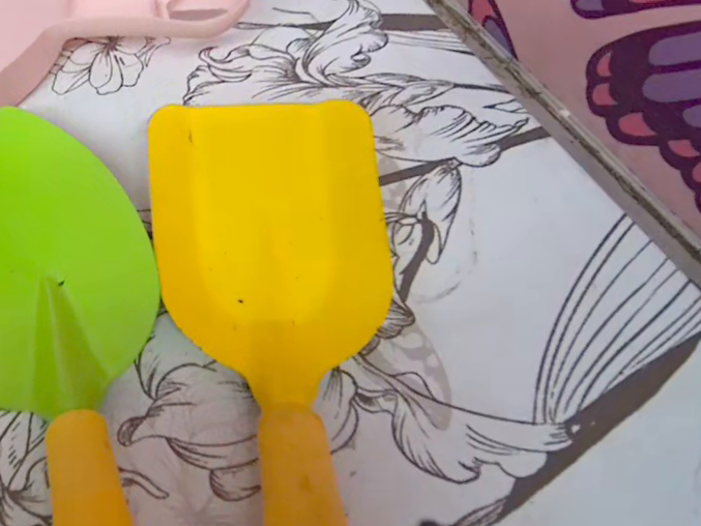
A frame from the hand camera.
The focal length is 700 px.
Could you estimate how far pixel (309, 440) is from the camera, in metres? Number only. 0.187
checking depth order, pixel (687, 213) or pixel (70, 71) nearer the camera? pixel (70, 71)
Is it pixel (202, 329) or pixel (674, 342) that's closer to the camera? pixel (202, 329)
How far off is pixel (674, 342) from pixel (89, 301), in metres? Number only. 0.165
Find the depth of pixel (509, 425). (Unit: metres) Number only. 0.221
camera to pixel (89, 301) distance pls
(Unit: metres) Number only. 0.200
Calculate the distance from pixel (70, 71) to pixel (509, 425). (Unit: metres) Number only. 0.190
